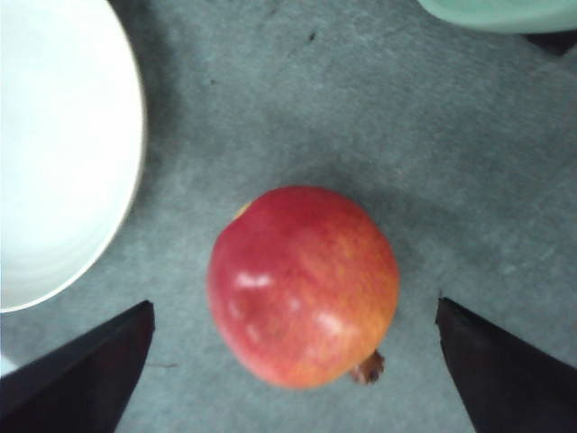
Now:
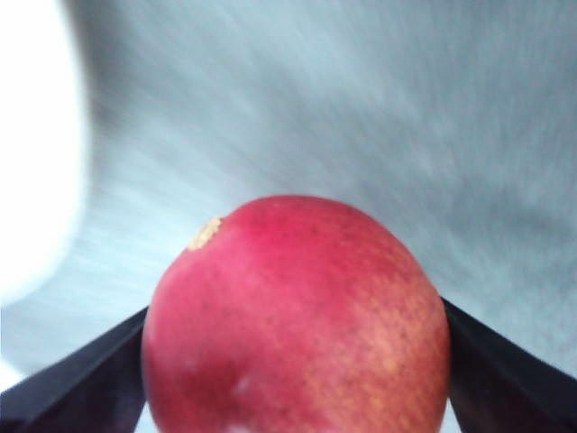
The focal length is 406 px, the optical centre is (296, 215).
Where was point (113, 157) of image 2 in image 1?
[160, 188]
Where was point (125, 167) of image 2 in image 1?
[169, 195]
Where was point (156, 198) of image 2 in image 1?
[190, 217]
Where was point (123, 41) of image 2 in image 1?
[175, 109]
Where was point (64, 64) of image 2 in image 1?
[132, 125]
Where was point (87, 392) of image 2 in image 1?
on the gripper
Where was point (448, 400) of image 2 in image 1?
on the gripper
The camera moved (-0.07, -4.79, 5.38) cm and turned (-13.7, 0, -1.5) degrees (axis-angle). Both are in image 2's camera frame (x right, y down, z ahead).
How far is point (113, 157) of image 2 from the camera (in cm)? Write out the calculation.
Same point in image 1: (160, 188)
Lens distortion: small
Corrected for the turn = (160, 188) rotated by (13.7, 0, 1.5) degrees = (156, 83)
Disparity in y = 83 - 157 = -74 px
Pixels from centre = 83 - 215 = -132 px
Depth = (focal length · move down - pixels from centre · move ahead) / disparity = (406 · (-4.79) - (-132) · 5.38) / (-74) = (-1944.74 - (-710.16)) / (-74) = -1234.58 / (-74) = 16.7 cm
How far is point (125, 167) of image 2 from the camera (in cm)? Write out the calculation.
Same point in image 1: (169, 195)
Lens distortion: small
Corrected for the turn = (169, 195) rotated by (13.7, 0, 1.5) degrees = (165, 91)
Disparity in y = 91 - 167 = -76 px
Pixels from centre = 91 - 215 = -124 px
Depth = (focal length · move down - pixels from centre · move ahead) / disparity = (406 · (-4.79) - (-124) · 5.38) / (-76) = (-1944.74 - (-667.12)) / (-76) = -1277.62 / (-76) = 16.8 cm
